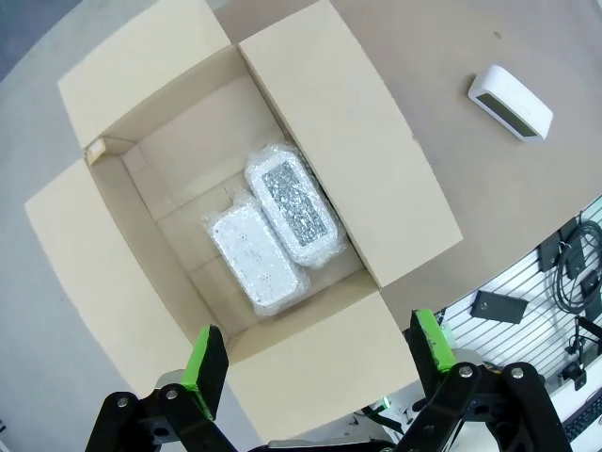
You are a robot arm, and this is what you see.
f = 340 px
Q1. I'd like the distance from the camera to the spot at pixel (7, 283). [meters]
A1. 1.282 m

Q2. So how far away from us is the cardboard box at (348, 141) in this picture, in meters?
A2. 0.375 m

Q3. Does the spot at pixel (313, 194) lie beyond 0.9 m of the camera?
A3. no

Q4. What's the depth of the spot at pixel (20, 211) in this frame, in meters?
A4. 1.291 m

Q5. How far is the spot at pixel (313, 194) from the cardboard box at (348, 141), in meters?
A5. 0.091 m

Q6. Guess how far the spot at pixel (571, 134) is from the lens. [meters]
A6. 0.466 m

